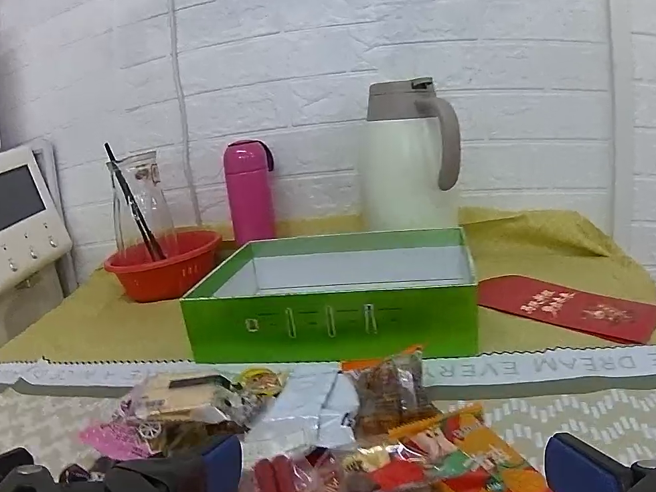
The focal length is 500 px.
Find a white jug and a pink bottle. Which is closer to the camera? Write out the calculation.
White jug: pixel (411, 166), depth ≈ 59.3 cm
Pink bottle: pixel (250, 193), depth ≈ 65.3 cm
Depths: 59.3 < 65.3
Closer to the camera: white jug
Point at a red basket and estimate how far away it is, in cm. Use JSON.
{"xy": [163, 273], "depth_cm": 61.4}
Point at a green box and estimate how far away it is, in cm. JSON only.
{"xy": [334, 300], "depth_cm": 42.5}
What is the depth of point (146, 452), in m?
0.300
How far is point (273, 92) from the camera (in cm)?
67.4
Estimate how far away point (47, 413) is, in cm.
38.5
